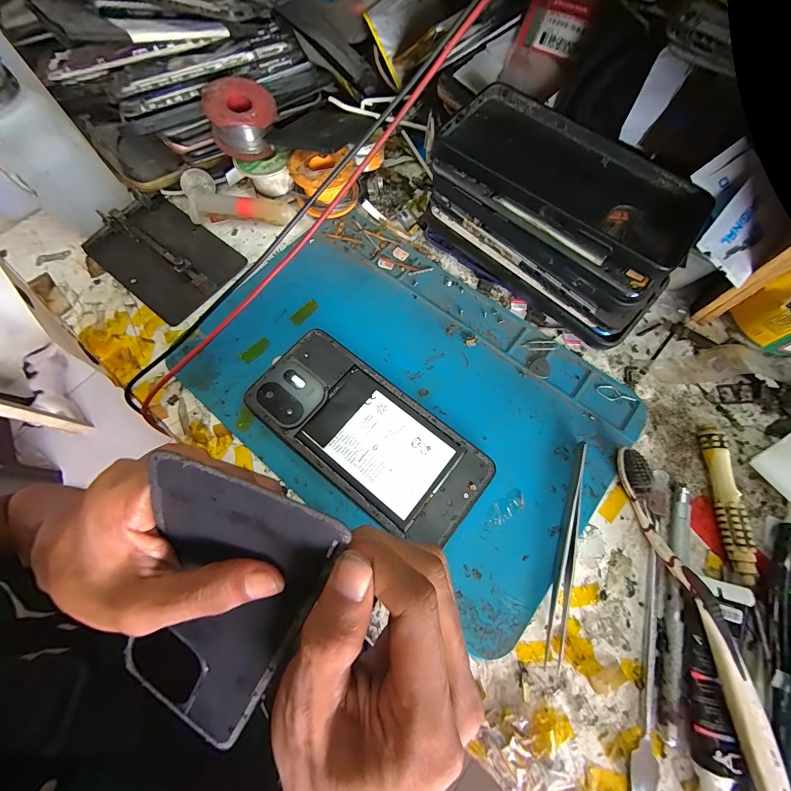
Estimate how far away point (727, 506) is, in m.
0.21
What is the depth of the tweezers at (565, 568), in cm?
20.8
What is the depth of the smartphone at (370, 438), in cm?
23.0
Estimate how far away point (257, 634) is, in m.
0.14
